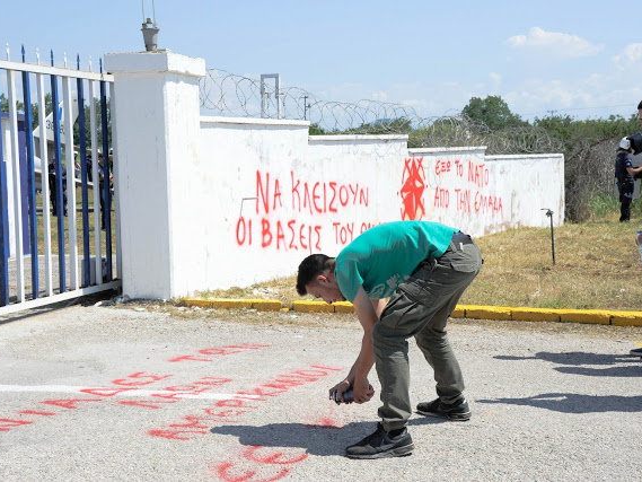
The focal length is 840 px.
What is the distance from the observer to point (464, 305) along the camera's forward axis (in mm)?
8413

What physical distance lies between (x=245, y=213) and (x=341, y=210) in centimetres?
250

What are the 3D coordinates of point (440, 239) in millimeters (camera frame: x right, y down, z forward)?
(615, -6, 4358)

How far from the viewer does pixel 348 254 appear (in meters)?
4.13

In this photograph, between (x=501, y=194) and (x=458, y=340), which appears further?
(x=501, y=194)

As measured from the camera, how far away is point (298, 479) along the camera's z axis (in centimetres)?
397

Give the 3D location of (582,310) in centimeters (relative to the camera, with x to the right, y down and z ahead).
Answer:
(249, 66, 806)

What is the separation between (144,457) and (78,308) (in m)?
4.65

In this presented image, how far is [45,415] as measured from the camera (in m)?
5.01

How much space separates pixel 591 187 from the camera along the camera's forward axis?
2254 cm

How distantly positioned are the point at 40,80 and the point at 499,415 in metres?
5.35

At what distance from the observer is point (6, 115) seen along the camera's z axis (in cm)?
1207

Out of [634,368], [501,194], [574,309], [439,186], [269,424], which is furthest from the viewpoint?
[501,194]

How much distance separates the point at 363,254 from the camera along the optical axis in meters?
4.14

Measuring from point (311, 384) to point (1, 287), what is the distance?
11.2 ft

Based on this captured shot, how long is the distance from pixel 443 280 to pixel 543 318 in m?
4.15

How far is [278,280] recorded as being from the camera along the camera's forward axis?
10446mm

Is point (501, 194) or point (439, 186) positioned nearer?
point (439, 186)

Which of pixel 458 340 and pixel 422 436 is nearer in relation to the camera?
pixel 422 436

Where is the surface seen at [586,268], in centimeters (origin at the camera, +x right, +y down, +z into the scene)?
(367, 38, 1176)

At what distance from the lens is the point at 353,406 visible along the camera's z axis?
5172mm

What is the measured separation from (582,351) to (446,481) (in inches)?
132

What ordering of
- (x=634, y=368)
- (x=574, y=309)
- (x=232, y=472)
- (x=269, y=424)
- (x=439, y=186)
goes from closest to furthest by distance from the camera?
(x=232, y=472) → (x=269, y=424) → (x=634, y=368) → (x=574, y=309) → (x=439, y=186)
